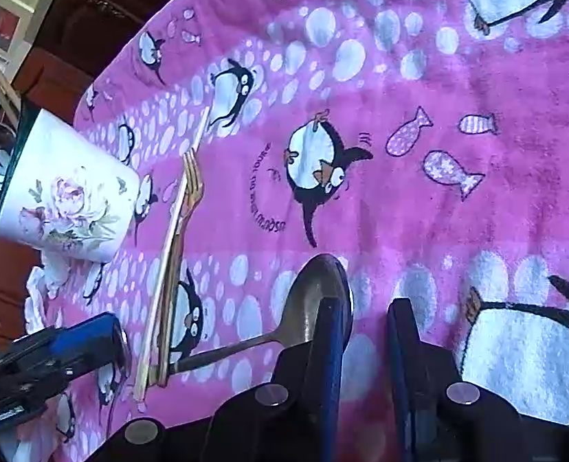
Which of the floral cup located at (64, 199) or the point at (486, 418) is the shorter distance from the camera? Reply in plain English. Between the point at (486, 418) and the floral cup located at (64, 199), the nearer to the camera turns out to be the point at (486, 418).
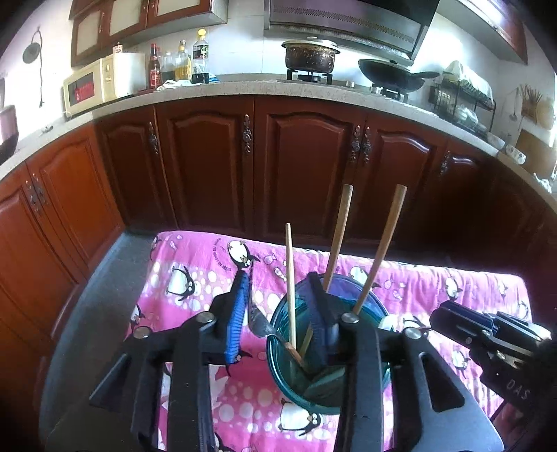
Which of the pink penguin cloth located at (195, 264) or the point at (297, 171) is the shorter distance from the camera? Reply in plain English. Between the point at (297, 171) and the pink penguin cloth located at (195, 264), the nearer to the camera turns out to be the pink penguin cloth located at (195, 264).
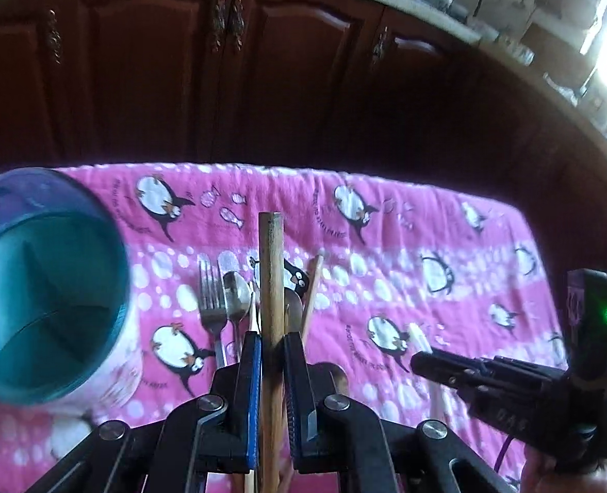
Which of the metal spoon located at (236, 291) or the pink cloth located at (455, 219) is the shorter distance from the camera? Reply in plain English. Between the pink cloth located at (455, 219) and the metal spoon located at (236, 291), the nearer to the camera turns out to be the metal spoon.
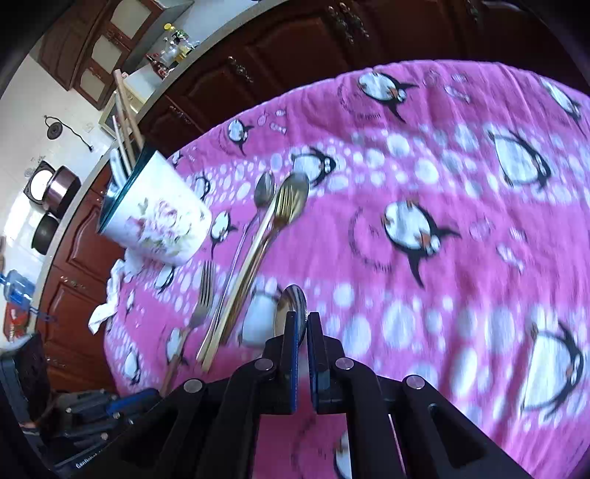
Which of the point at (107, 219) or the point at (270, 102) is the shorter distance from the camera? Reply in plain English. Between the point at (270, 102) and the point at (107, 219), the nearer to the camera turns out to be the point at (107, 219).
